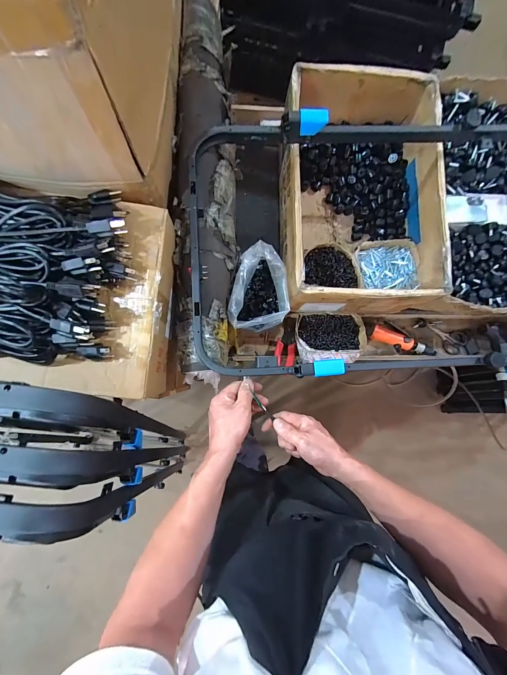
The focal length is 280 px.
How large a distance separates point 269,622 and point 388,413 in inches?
57.64

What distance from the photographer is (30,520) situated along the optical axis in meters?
0.342

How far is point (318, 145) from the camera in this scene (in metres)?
0.790

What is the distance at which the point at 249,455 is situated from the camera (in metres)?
1.175

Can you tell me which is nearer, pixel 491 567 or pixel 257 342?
pixel 491 567

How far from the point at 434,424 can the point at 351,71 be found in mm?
1541

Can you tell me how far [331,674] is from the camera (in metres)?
0.208

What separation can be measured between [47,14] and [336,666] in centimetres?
62.0

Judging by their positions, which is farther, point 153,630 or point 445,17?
point 445,17

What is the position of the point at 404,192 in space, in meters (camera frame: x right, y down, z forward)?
(0.404, -0.385, 0.783)

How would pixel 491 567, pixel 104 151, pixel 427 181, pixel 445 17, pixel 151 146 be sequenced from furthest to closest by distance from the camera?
pixel 445 17 > pixel 427 181 > pixel 151 146 > pixel 104 151 > pixel 491 567

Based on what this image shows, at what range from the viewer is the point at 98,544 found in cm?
132.4

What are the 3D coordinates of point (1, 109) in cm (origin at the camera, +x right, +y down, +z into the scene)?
(-30.8, -27.5, 34.1)

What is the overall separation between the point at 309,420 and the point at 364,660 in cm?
30.3

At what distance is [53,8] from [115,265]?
0.268m

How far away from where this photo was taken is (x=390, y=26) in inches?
45.48

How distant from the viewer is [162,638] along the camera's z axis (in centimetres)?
30.5

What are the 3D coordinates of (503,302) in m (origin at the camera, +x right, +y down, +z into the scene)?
(0.651, -0.087, 0.759)

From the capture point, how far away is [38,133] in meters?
0.377

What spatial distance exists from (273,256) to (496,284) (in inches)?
23.93

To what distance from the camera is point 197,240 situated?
54.6cm

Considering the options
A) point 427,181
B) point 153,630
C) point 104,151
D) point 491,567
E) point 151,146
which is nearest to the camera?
point 153,630

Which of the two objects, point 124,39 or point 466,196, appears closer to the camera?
point 124,39
